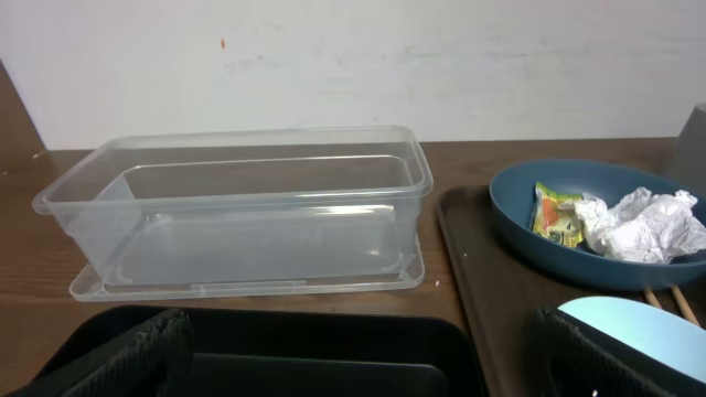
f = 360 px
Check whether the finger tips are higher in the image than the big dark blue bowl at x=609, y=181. No.
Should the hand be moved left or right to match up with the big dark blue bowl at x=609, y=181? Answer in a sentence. In the photo, the big dark blue bowl at x=609, y=181 is found to the right of the gripper.
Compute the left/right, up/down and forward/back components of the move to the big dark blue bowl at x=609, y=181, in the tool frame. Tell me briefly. Move the gripper 28.8cm right, 8.8cm down and 30.2cm forward.
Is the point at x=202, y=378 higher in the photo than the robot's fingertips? No.
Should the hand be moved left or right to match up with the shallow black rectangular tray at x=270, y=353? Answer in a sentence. In the photo, the shallow black rectangular tray at x=270, y=353 is found to the left of the gripper.
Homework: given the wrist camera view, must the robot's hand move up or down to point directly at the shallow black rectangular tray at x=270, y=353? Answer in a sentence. To aim directly at the shallow black rectangular tray at x=270, y=353, the end effector must shift, in its own camera frame, down.
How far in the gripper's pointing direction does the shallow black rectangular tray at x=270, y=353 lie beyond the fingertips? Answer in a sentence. The shallow black rectangular tray at x=270, y=353 lies ahead of the gripper tips, along the gripper axis, by 11.7cm.
